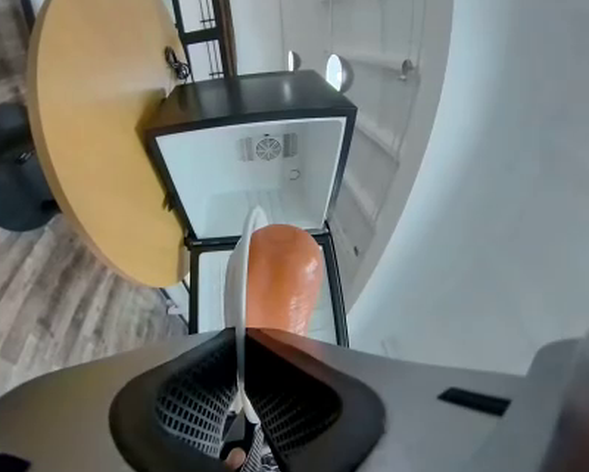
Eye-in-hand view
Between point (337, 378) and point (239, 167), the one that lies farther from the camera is point (239, 167).
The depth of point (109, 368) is 0.057 metres.
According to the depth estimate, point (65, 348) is 0.674 metres from the camera.
